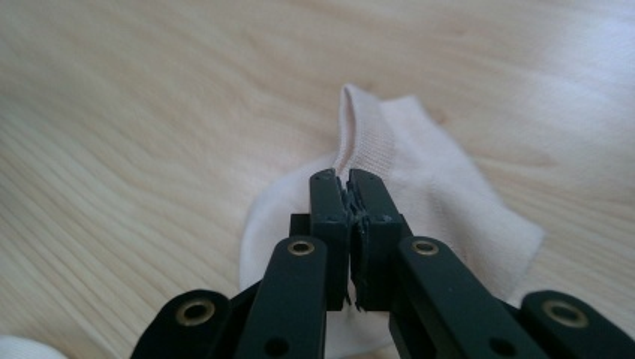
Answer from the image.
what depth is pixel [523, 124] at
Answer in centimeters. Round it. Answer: About 15cm from the camera.
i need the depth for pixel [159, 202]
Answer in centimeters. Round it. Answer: Roughly 15cm.
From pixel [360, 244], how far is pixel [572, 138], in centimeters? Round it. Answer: roughly 13cm
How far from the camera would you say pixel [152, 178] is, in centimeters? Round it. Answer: Pixel [152, 178] sits about 16cm away.
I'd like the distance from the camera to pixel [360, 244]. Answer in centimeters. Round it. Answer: The depth is 8cm.
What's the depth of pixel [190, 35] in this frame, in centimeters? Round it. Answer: Its depth is about 21cm.
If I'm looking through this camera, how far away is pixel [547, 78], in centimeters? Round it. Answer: Pixel [547, 78] sits about 16cm away.
